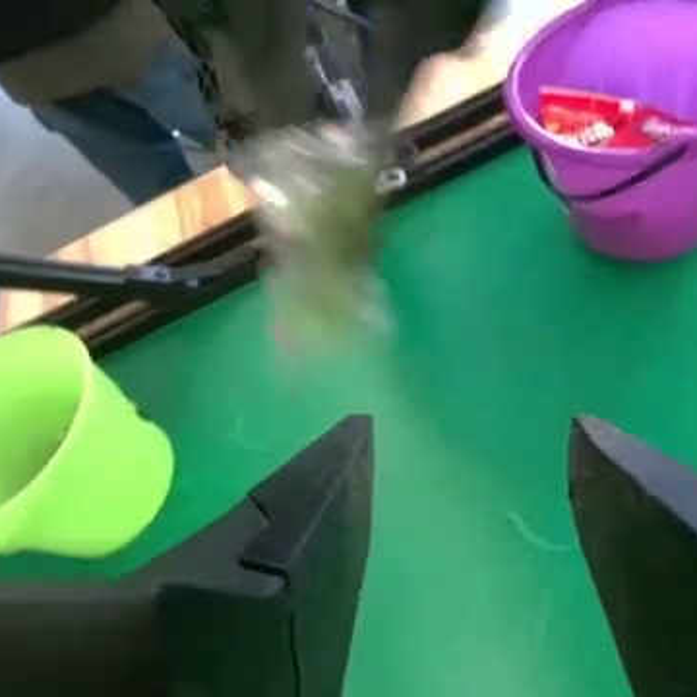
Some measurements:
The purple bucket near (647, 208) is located 12 in from the end effector's fingertips.
